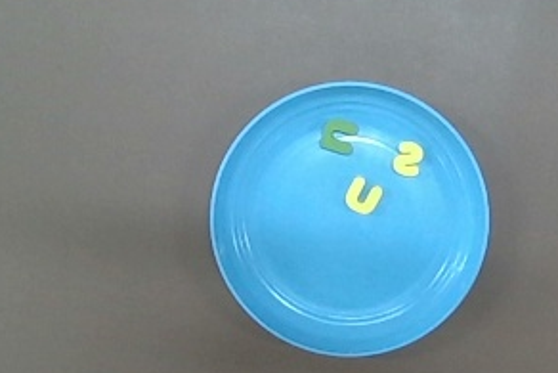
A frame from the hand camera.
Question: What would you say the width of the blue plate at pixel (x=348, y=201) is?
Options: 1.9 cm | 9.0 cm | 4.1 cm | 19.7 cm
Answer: 19.7 cm

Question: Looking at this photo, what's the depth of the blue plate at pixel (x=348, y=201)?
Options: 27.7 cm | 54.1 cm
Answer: 54.1 cm

